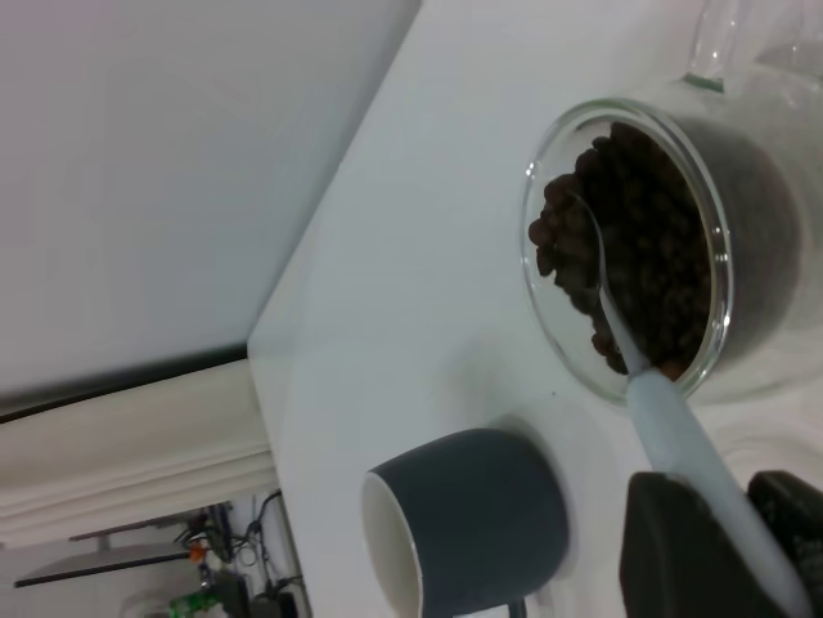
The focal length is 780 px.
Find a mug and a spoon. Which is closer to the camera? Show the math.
Mug: pixel (467, 520), depth ≈ 37.7 cm
Spoon: pixel (767, 560), depth ≈ 11.4 cm
Compare the depths: 11.4 < 37.7
Closer to the camera: spoon
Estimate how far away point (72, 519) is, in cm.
90.4
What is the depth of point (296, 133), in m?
0.57
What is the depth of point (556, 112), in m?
0.35
